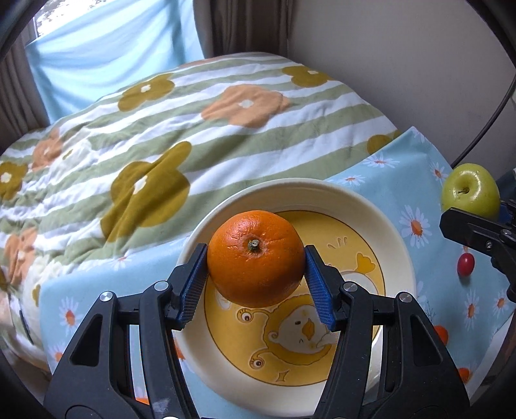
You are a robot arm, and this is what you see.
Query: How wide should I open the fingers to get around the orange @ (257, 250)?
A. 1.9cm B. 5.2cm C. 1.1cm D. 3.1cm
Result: B. 5.2cm
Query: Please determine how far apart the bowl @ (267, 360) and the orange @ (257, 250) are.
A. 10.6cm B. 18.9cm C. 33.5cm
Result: A. 10.6cm
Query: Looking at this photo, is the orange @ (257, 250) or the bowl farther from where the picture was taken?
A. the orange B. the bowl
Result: B. the bowl
